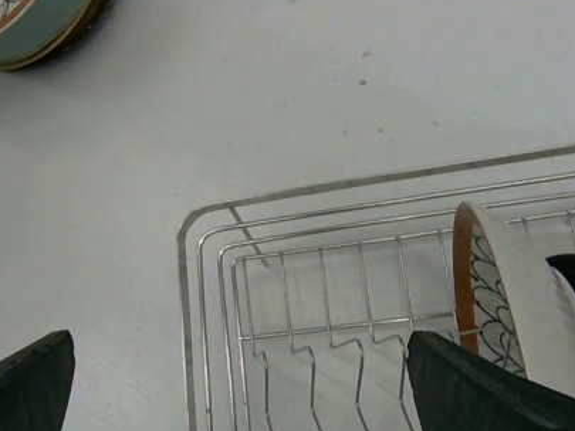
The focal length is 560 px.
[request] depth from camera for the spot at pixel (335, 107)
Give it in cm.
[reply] 48.9 centimetres
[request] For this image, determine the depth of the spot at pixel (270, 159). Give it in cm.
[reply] 48.4 centimetres
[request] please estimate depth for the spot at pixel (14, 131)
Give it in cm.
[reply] 53.4 centimetres
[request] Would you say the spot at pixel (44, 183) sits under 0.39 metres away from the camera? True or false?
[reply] False
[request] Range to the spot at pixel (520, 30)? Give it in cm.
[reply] 48.3 centimetres
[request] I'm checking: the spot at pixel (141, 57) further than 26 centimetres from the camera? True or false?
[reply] True
